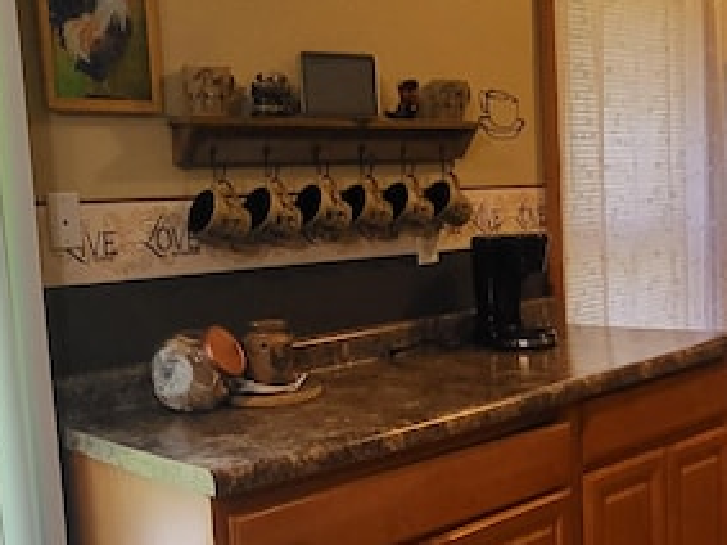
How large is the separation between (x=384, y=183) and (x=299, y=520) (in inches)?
41.6

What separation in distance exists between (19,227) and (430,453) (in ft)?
2.71

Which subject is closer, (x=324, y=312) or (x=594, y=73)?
(x=324, y=312)

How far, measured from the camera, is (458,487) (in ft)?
5.87

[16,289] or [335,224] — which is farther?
[335,224]

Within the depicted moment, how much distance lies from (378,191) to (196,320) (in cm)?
55

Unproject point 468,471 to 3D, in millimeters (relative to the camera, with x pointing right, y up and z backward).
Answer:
(194, -367, -1807)

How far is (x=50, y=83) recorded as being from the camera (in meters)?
1.89

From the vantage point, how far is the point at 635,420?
2154mm

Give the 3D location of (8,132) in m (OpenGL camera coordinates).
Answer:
(-0.62, 0.24, -1.76)

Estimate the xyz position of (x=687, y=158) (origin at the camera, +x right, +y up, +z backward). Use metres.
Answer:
(1.03, 0.36, -3.19)

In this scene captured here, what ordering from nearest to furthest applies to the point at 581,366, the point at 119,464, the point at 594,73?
1. the point at 119,464
2. the point at 581,366
3. the point at 594,73

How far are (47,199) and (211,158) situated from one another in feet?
1.23

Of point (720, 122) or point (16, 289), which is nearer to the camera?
point (16, 289)

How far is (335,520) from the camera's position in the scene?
5.26 feet

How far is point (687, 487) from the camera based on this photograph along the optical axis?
2.30 metres

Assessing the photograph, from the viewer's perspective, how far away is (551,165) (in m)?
2.80

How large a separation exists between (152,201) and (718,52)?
2.05m

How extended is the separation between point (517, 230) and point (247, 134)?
0.93 metres

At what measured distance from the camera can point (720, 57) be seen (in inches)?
127

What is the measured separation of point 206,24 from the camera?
6.89 ft

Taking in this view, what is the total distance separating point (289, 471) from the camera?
1.52m

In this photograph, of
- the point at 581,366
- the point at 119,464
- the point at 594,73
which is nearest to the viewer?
the point at 119,464
